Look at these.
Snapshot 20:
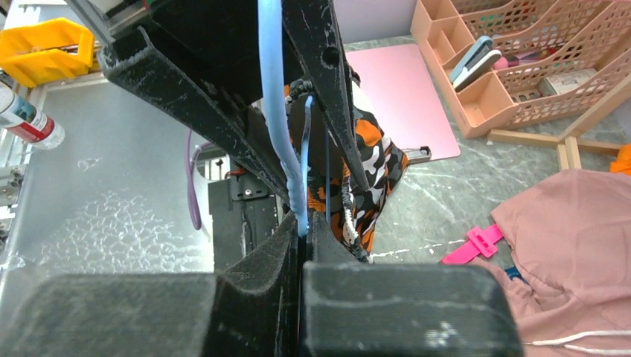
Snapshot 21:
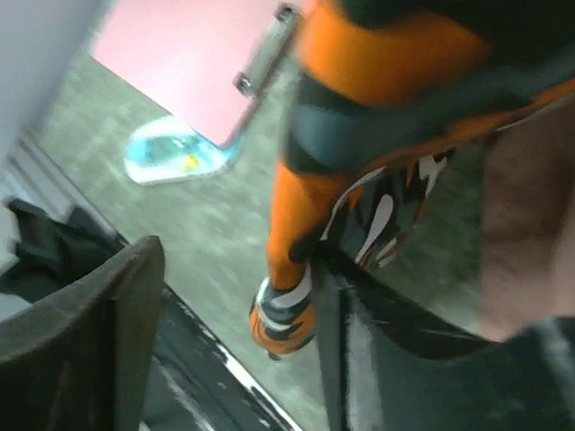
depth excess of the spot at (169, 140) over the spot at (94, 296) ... 19.1 inches
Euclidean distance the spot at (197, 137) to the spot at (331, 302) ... 18.5 inches
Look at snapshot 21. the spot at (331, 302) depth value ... 4.3 inches
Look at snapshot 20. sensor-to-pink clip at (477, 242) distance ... 21.5 inches
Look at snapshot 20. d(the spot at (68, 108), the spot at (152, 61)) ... 31.6 inches
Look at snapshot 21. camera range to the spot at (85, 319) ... 3.3 inches
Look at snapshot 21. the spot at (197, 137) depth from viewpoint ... 21.9 inches
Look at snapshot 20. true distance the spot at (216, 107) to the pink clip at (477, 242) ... 20.9 inches
